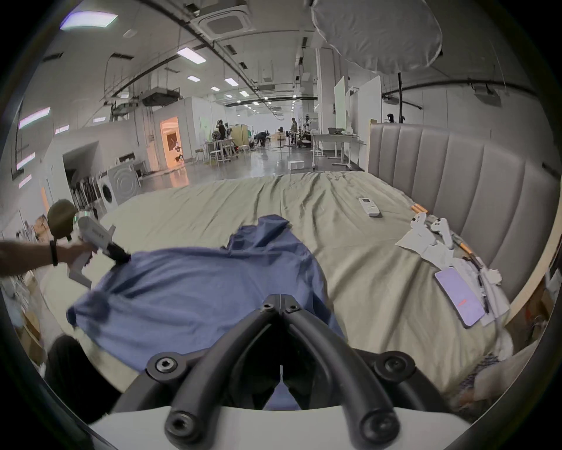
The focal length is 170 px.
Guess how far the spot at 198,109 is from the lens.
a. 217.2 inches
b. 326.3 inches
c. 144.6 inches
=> a.
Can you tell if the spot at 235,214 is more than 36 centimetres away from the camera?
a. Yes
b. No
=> a.
